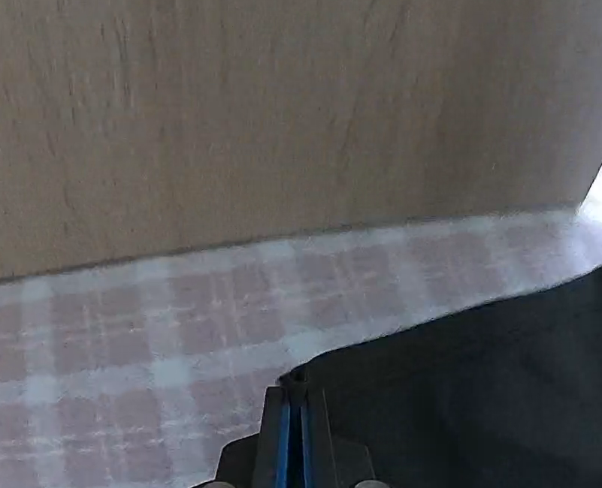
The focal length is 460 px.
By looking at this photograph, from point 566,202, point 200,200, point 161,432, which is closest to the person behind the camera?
point 161,432

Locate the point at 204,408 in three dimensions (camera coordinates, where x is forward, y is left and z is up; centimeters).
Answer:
(13.9, 3.1, -5.3)

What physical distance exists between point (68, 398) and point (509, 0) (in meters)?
0.201

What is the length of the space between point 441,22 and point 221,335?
0.422 ft

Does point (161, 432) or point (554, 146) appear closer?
point (161, 432)

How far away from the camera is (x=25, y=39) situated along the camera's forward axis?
0.103 m

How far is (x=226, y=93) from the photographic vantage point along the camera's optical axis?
13.5 centimetres

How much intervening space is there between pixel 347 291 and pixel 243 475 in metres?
0.095

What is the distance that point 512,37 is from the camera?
0.141m

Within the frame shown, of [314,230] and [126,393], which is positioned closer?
[126,393]

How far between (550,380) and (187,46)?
0.510 ft

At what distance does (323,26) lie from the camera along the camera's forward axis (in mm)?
126

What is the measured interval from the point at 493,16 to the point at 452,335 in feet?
0.361

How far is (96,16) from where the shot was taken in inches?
4.18

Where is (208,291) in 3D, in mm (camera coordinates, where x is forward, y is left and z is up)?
(164, 33, -17)

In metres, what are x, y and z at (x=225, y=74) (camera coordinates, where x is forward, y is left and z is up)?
(0.130, 0.022, 0.051)

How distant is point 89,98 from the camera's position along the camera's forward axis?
122mm

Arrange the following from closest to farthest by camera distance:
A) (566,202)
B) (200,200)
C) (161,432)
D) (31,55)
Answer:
(31,55) < (161,432) < (200,200) < (566,202)

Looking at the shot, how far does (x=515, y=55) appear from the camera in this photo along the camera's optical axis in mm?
147

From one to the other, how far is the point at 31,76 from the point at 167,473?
0.126 m

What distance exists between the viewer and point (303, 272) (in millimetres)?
171

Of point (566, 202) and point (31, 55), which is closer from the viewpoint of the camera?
point (31, 55)

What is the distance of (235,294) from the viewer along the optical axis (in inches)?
6.45
